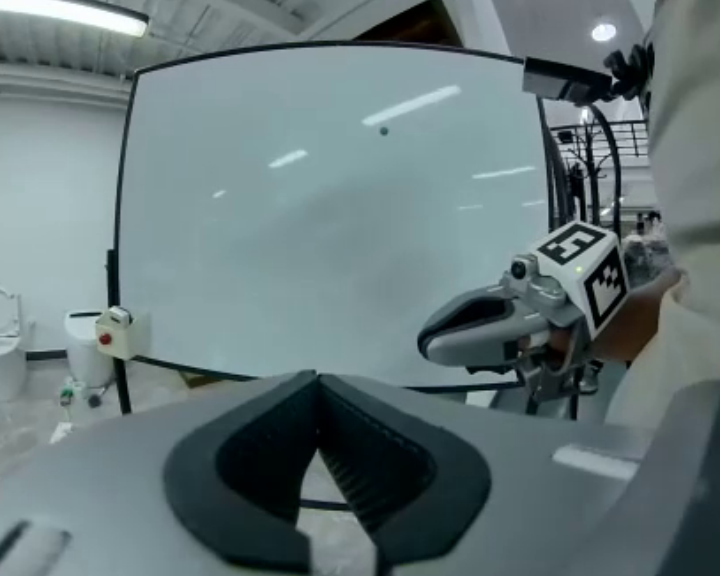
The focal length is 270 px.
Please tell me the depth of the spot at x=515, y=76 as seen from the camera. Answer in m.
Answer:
I'd estimate 0.561 meters.
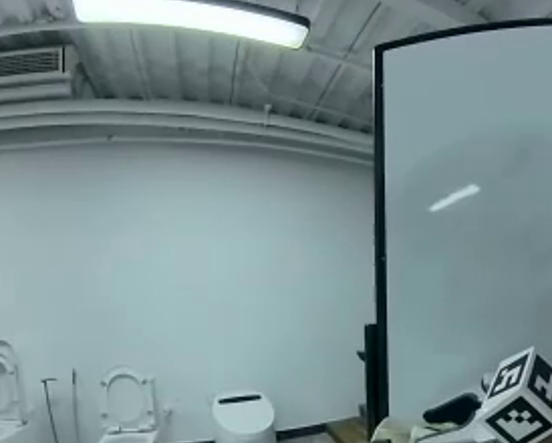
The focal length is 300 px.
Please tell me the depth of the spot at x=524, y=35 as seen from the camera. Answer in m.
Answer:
I'd estimate 0.423 meters.
